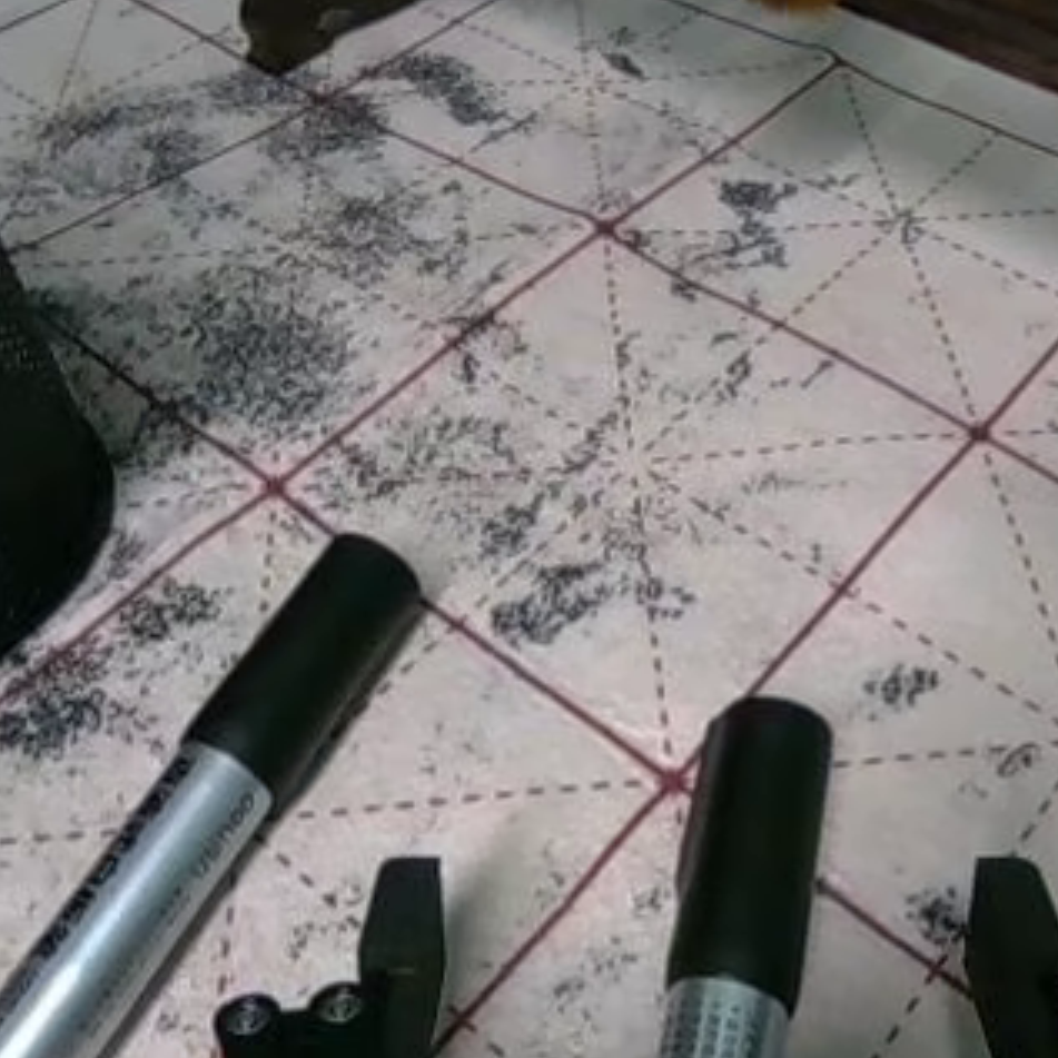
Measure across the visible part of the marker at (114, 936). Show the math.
Real span ≈ 1.6 cm
Opposite edges: (65, 901), (157, 968)
Apparent span = sqrt((157 - 65)^2 + (968 - 901)^2) = 114 px
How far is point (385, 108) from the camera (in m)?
0.341
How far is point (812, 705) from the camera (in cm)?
22.2
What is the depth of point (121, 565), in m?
0.242
